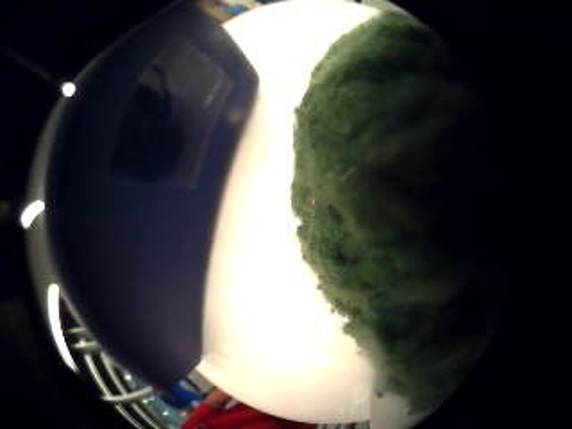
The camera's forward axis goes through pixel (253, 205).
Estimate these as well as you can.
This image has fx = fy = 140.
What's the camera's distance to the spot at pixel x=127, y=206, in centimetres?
2.8 centimetres.
